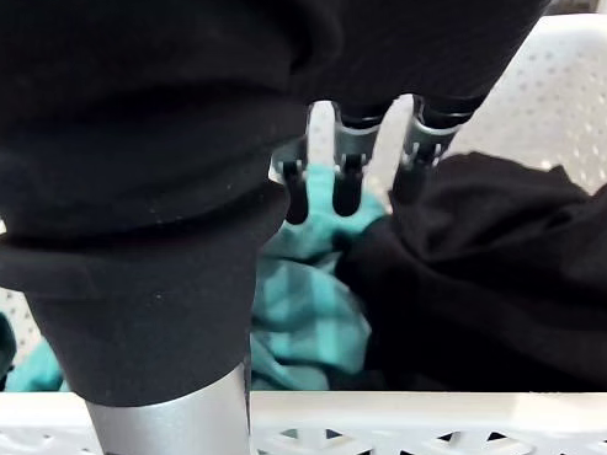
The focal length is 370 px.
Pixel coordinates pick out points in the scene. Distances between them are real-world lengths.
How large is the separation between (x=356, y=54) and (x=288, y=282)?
0.135 metres

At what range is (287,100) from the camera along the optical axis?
0.065 meters

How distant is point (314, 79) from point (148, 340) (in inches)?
2.36

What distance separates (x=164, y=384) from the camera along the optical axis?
0.231 ft

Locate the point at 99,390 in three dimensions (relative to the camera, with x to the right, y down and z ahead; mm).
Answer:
(-40, 32, 72)

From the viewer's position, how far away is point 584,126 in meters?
0.289

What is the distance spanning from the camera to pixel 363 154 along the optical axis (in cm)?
15.2

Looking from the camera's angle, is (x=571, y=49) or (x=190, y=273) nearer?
(x=190, y=273)

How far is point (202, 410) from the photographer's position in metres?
0.076

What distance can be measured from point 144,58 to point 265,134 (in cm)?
2.0

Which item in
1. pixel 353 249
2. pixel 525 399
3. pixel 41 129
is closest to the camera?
pixel 41 129

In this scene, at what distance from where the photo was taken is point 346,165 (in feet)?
0.523

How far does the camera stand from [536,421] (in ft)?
0.340

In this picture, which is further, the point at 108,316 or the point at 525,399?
the point at 525,399

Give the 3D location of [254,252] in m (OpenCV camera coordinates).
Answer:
(-0.009, 0.005, 0.068)

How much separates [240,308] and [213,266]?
0.014 metres

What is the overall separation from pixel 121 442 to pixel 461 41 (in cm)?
10.8

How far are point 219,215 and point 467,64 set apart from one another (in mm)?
63

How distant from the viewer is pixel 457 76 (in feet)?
0.280

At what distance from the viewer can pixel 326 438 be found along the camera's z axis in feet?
0.368

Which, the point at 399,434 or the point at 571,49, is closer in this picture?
the point at 399,434

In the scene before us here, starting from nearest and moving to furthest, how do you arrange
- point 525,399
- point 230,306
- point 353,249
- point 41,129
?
point 41,129 < point 230,306 < point 525,399 < point 353,249

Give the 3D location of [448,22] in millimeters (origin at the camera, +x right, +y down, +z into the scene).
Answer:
(27, -38, 71)
